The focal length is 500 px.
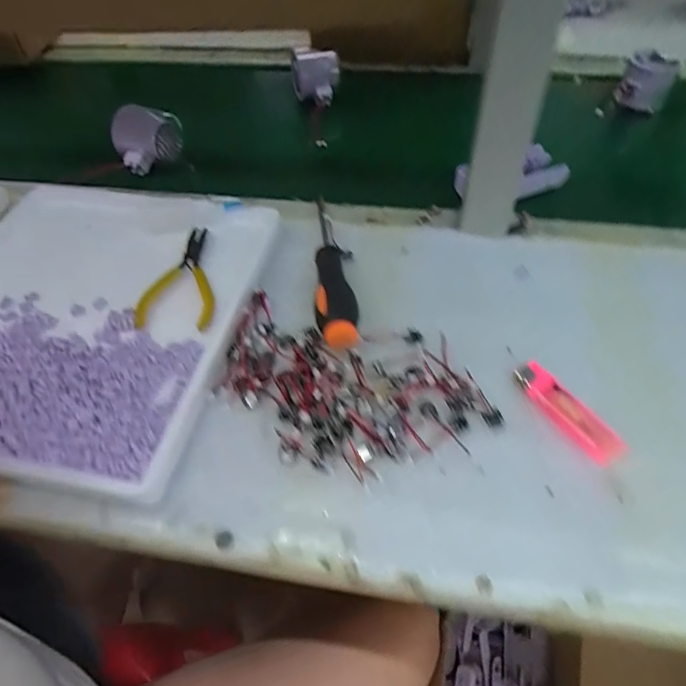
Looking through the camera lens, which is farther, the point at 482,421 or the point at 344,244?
the point at 344,244

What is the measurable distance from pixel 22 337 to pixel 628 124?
2.376 feet

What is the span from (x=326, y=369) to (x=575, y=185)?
545mm

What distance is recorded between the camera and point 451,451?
1.074 ft

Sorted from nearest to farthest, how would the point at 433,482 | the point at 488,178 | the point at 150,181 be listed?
the point at 433,482 → the point at 488,178 → the point at 150,181

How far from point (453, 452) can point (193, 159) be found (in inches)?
16.79

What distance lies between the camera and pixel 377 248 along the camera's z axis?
456 mm

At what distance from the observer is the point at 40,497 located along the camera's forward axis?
31.7 centimetres

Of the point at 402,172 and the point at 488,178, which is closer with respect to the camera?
the point at 488,178

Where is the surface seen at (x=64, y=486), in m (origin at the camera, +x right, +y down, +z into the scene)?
(-0.173, 0.089, 0.312)

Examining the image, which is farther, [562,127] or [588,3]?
[588,3]

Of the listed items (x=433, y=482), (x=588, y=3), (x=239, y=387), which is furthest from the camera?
(x=588, y=3)

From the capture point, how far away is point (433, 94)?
681mm

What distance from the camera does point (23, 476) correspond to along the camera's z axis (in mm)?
317

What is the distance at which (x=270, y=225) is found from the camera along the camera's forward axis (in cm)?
45.3

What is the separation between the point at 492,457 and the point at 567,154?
1.599ft

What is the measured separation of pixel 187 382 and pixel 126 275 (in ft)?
0.660

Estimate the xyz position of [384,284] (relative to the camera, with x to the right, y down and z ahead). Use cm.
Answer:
(3.6, -5.0, 43.2)

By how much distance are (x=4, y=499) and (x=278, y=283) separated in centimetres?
24.6

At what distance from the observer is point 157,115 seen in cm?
52.7

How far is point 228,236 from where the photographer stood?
1.500 feet

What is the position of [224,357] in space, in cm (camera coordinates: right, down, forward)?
(-8.7, 1.1, 37.1)

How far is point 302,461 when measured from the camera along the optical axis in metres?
0.323
